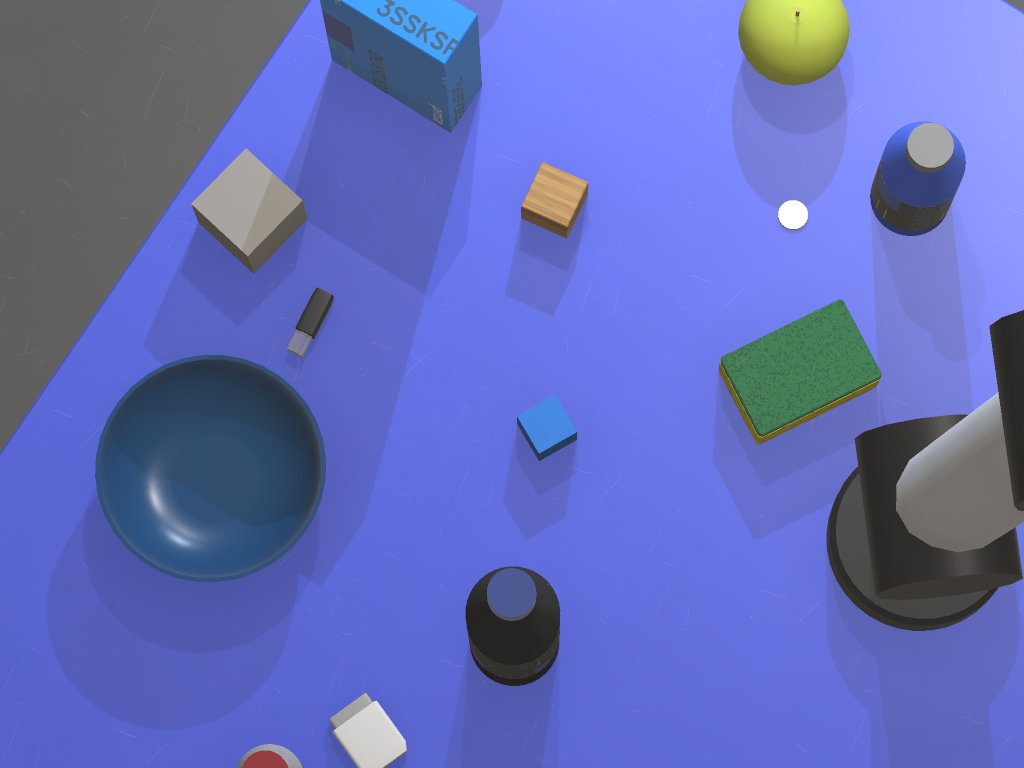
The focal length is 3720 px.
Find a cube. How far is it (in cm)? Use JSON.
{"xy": [249, 211], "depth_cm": 248.7}
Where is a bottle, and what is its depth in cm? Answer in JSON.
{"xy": [513, 625], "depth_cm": 228.9}
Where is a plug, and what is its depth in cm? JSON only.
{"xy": [368, 734], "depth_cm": 246.0}
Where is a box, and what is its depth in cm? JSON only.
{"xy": [410, 51], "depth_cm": 240.7}
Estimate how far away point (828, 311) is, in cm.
248.8
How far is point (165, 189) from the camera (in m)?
3.498
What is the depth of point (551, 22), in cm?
256.6
